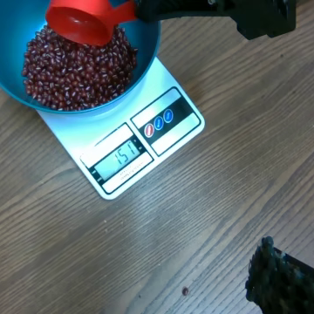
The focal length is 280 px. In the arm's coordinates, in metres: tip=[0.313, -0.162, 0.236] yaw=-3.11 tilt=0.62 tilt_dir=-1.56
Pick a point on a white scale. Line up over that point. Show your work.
White scale: pixel (129, 153)
Where the gripper would land: (116, 219)
Error right in the picture ≈ 0.013 m
Error up in the picture ≈ 0.077 m
Picture right, in the arm's axes = (cos(yaw), sin(yaw)) = (cos(-3.11), sin(-3.11)) = (-1.000, -0.032)
Picture up, in the arm's axes = (-sin(yaw), cos(yaw)) = (0.032, -1.000)
Move = error right × picture right + error up × picture up = 0.013 × (-1.000, -0.032) + 0.077 × (0.032, -1.000) = (-0.011, -0.077) m
New position = tip + move = (0.313, -0.162) + (-0.011, -0.077) = (0.302, -0.239) m
Distance to move = √((-0.011)² + (-0.077)²) = 0.078 m
Lined up before moving (within 0.02 m)? 0.078 ≥ 0.02, so no
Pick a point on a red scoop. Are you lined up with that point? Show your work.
Red scoop: pixel (80, 23)
Where the gripper would land: (116, 219)
Error right in the picture ≈ -0.036 m
Error up in the picture ≈ 0.180 m
Picture right, in the arm's axes = (cos(yaw), sin(yaw)) = (cos(-3.11), sin(-3.11)) = (-1.000, -0.032)
Picture up, in the arm's axes = (-sin(yaw), cos(yaw)) = (0.032, -1.000)
Move = error right × picture right + error up × picture up = -0.036 × (-1.000, -0.032) + 0.180 × (0.032, -1.000) = (0.042, -0.179) m
New position = tip + move = (0.313, -0.162) + (0.042, -0.179) = (0.355, -0.341) m
Distance to move = √(0.042² + (-0.179)²) = 0.184 m
Lined up (within 0.02 m)? 0.184 ≥ 0.02, so no
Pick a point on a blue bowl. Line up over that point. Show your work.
Blue bowl: pixel (2, 61)
Where the gripper would land: (116, 219)
Error right in the picture ≈ -0.117 m
Error up in the picture ≈ 0.157 m
Picture right, in the arm's axes = (cos(yaw), sin(yaw)) = (cos(-3.11), sin(-3.11)) = (-1.000, -0.032)
Picture up, in the arm's axes = (-sin(yaw), cos(yaw)) = (0.032, -1.000)
Move = error right × picture right + error up × picture up = -0.117 × (-1.000, -0.032) + 0.157 × (0.032, -1.000) = (0.122, -0.153) m
New position = tip + move = (0.313, -0.162) + (0.122, -0.153) = (0.435, -0.315) m
Distance to move = √(0.122² + (-0.153)²) = 0.196 m
Lined up before moving (within 0.02 m)? 0.196 ≥ 0.02, so no
